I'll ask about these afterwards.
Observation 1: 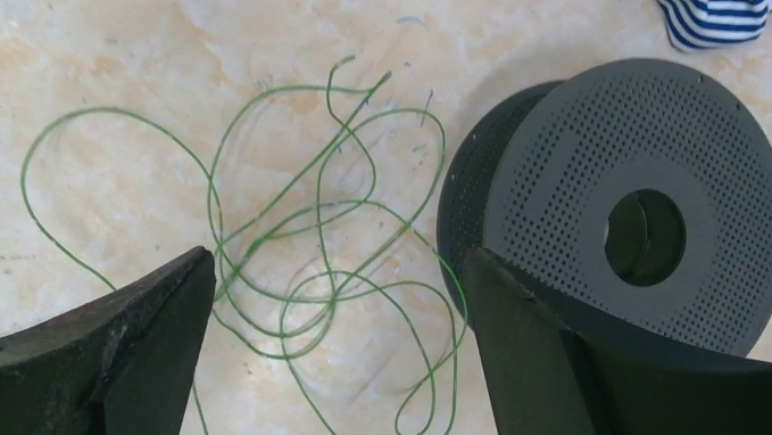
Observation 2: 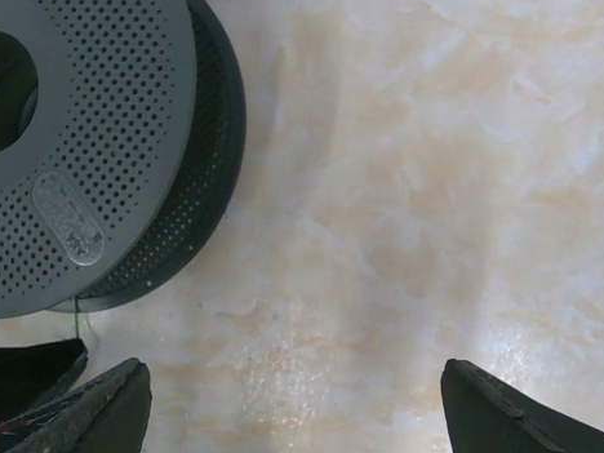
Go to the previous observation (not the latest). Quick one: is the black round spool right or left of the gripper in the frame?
Right
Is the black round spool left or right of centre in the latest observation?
Left
